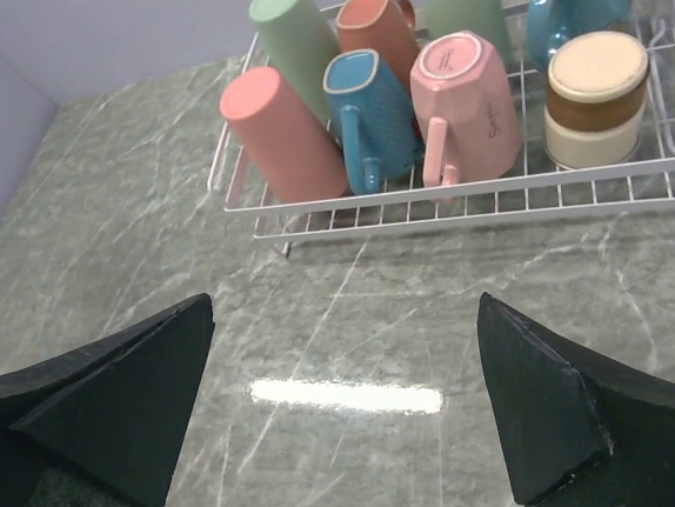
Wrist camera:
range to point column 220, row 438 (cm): 45.8
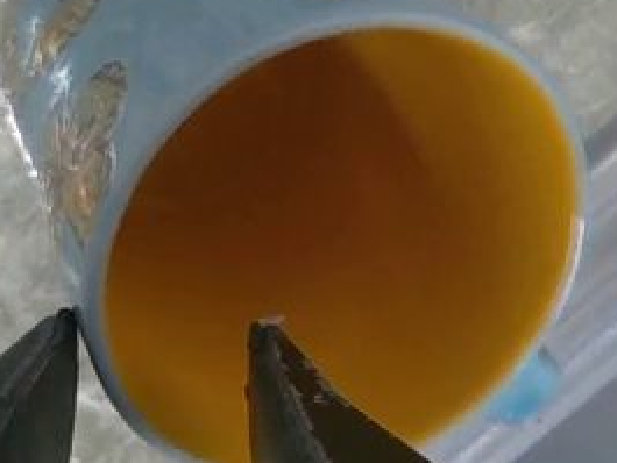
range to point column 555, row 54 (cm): 28.7
